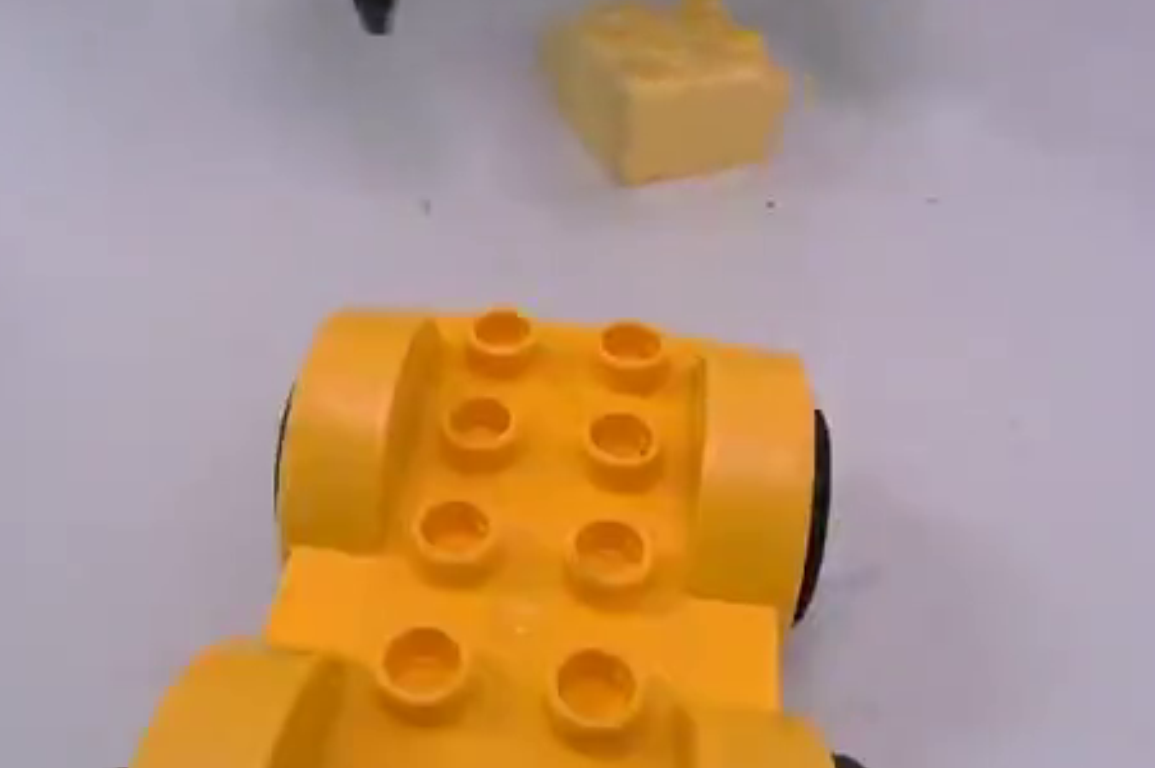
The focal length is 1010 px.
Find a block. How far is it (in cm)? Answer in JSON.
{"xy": [669, 98], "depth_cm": 18.3}
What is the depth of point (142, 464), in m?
0.146
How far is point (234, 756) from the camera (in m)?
0.078
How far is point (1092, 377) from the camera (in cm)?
16.0
